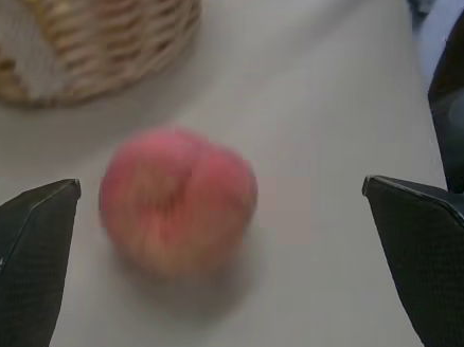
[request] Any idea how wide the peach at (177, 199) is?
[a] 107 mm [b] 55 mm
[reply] b
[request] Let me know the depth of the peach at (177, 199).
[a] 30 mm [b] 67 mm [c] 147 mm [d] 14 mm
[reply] c
